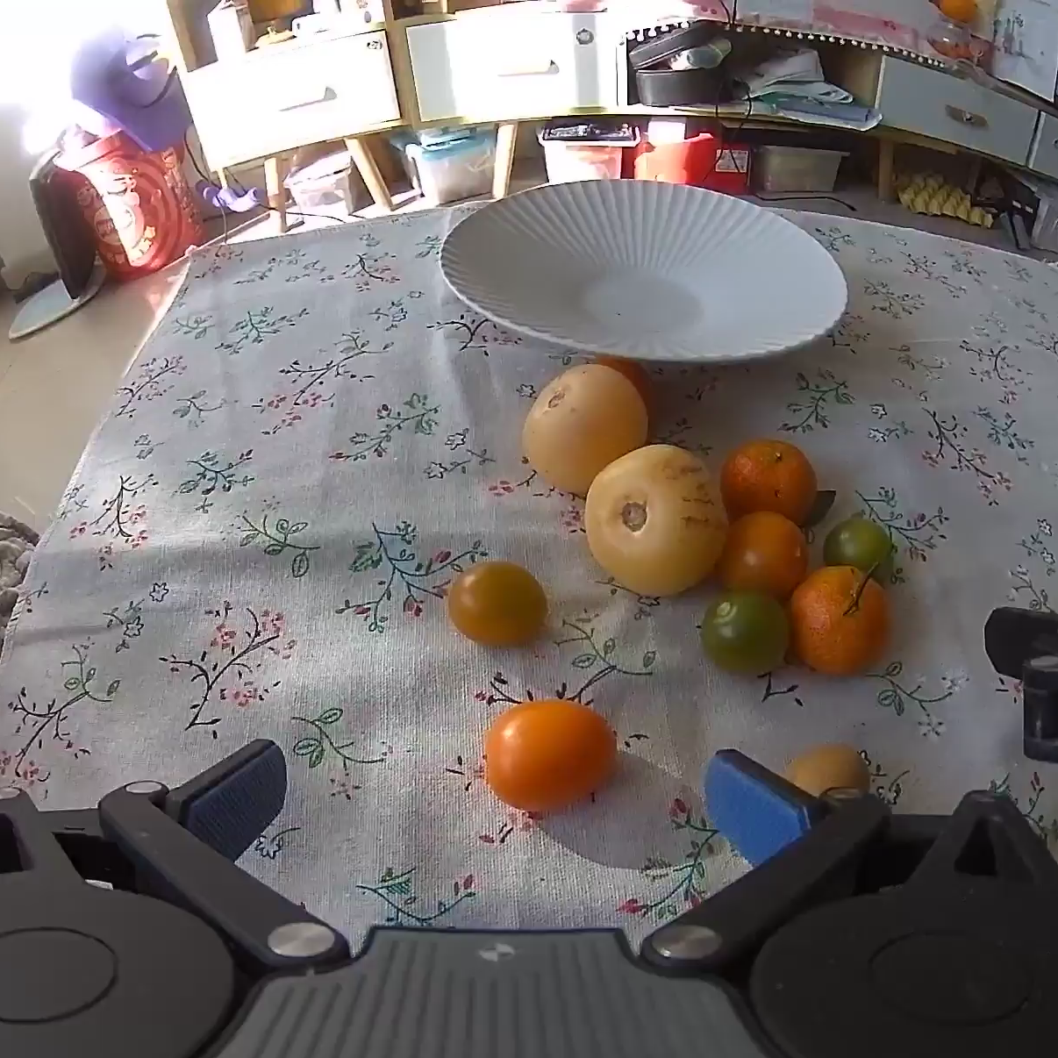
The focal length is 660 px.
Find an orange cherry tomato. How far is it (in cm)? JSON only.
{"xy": [550, 753], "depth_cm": 17.8}
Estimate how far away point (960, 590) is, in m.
0.213
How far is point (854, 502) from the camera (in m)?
0.242
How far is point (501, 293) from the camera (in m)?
0.298
